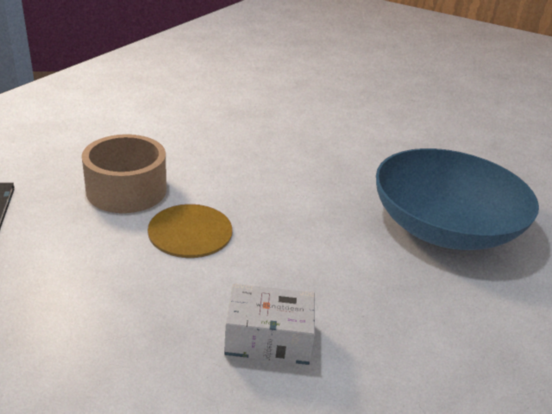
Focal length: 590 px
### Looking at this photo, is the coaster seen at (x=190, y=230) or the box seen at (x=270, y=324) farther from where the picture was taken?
The coaster.

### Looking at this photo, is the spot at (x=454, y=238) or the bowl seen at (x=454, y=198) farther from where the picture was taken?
The bowl seen at (x=454, y=198).

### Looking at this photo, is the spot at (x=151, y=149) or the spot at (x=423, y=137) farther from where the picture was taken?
The spot at (x=423, y=137).

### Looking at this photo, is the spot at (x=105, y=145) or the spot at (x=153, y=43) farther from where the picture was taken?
The spot at (x=153, y=43).

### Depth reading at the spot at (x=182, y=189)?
Roughly 67.9 centimeters.

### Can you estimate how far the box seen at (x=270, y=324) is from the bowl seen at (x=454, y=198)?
Roughly 33.2 centimeters.

